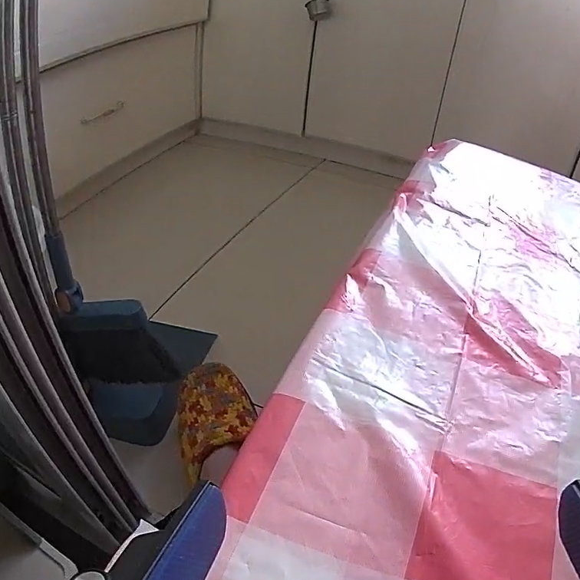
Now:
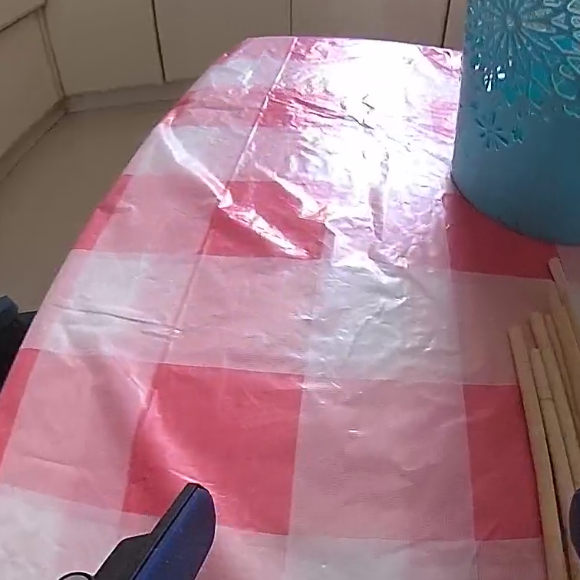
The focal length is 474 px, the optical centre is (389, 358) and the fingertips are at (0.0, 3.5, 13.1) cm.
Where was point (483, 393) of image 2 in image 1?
out of view
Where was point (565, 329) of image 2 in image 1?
out of view
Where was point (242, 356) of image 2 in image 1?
[509, 461]
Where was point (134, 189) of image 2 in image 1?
[384, 268]
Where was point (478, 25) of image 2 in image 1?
out of view
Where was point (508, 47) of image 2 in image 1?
out of view
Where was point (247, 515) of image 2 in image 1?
out of view
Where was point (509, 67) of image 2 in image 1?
out of view
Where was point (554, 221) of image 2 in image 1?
out of view
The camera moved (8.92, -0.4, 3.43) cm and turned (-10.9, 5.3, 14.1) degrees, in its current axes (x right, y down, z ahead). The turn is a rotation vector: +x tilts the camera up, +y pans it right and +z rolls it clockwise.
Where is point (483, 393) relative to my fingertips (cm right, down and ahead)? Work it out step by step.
In image 1: out of view, so can't triangulate
Estimated depth ≈ 16.5 cm
Right of the camera = (x − centre x) × depth ÷ focal length = (483 − 389) × 16.5 ÷ 474 = 3.3 cm
Down from the camera = (y − centre y) × depth ÷ focal length = (393 − 358) × 16.5 ÷ 474 = 1.2 cm
Offset = (right, down, depth) − fingertips = (3.3, 1.2, 16.5) − (0.0, 3.5, 13.1) = (3.3, -2.3, 3.4) cm
Between the fingers? no
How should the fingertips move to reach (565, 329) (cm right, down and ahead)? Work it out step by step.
In image 1: out of view, so can't triangulate
Estimated depth ≈ 18.6 cm
Right of the camera ≈ 7.3 cm
Down from the camera ≈ -1.2 cm
Offset = (right, down, depth) − fingertips = (7.3, -1.2, 18.6) − (0.0, 3.5, 13.1) = (7.3, -4.7, 5.5) cm
Between the fingers? no
